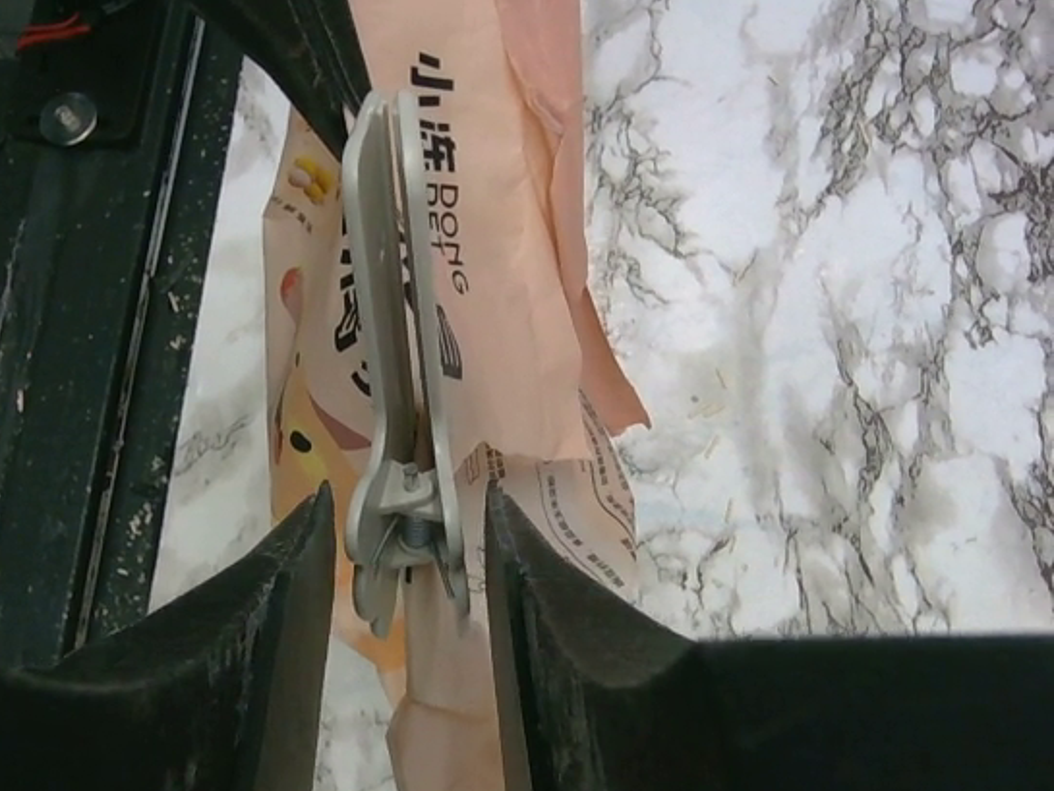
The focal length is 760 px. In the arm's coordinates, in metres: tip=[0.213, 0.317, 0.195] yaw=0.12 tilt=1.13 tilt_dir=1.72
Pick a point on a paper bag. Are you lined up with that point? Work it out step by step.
Paper bag: pixel (470, 28)
Where the gripper would land if it went straight down: (409, 514)
Gap right in the image ≈ 0.015 m
Gap up in the image ≈ 0.137 m
Image right, in the arm's axes = (cos(yaw), sin(yaw)) = (cos(0.12), sin(0.12)) = (0.993, 0.120)
Image up, in the arm's axes = (-sin(yaw), cos(yaw)) = (-0.120, 0.993)
Move = gap right × image right + gap up × image up = 0.015 × (0.993, 0.120) + 0.137 × (-0.120, 0.993) = (-0.002, 0.138) m
Target = tip + move = (0.213, 0.317) + (-0.002, 0.138) = (0.211, 0.455) m
Distance to move = √((-0.002)² + 0.138²) = 0.138 m
Lined up (within 0.02 m)? 0.138 ≥ 0.02, so no
